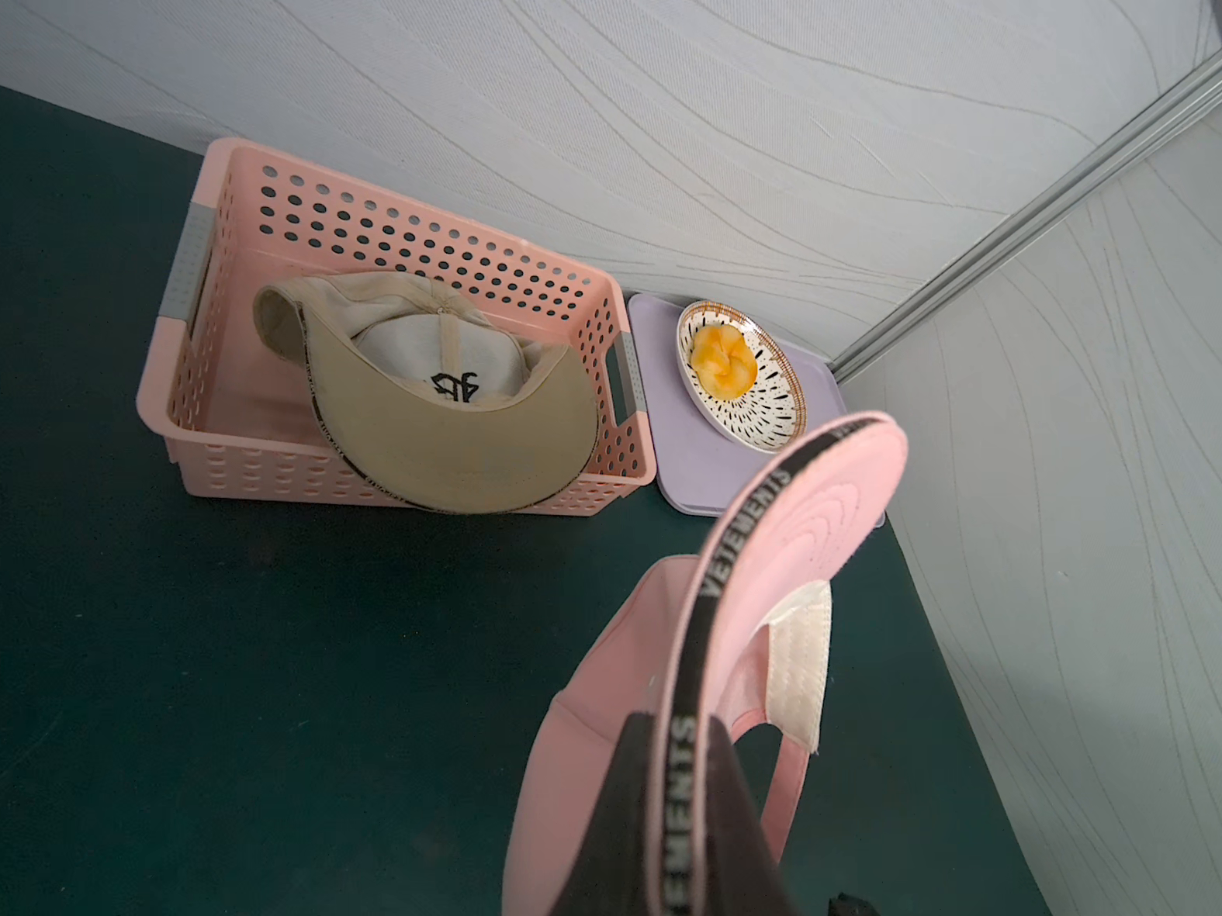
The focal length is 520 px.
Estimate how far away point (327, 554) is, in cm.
32.8
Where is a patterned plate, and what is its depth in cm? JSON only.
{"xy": [763, 418], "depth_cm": 65.4}
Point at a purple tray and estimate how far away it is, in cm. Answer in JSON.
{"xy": [707, 467], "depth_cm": 56.5}
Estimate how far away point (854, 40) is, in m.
0.457
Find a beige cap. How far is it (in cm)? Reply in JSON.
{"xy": [453, 409], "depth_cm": 33.5}
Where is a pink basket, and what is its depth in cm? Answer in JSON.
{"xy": [282, 218], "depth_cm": 37.1}
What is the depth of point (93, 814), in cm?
23.1
